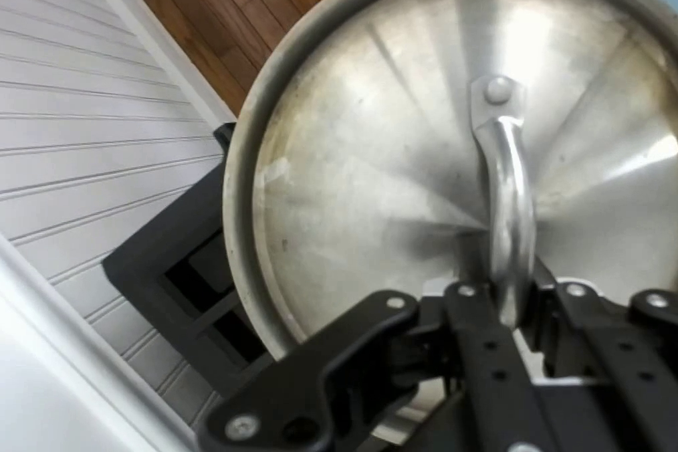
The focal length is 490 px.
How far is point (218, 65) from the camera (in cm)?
123.5
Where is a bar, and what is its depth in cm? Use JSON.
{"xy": [508, 271], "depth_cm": 14.0}
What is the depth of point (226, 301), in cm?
36.0
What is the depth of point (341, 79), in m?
0.181
